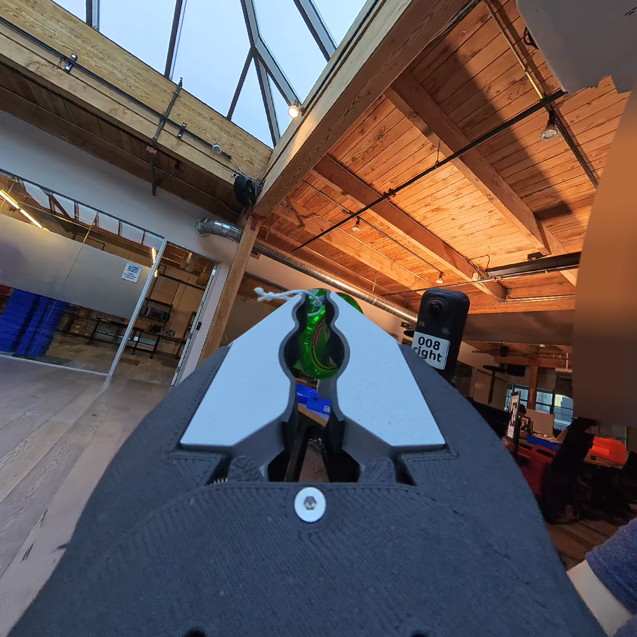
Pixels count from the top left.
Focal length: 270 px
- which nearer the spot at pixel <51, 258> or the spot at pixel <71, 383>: The spot at pixel <71, 383>
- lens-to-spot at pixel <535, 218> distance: 333 centimetres
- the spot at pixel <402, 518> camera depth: 5 centimetres
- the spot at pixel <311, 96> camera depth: 288 centimetres
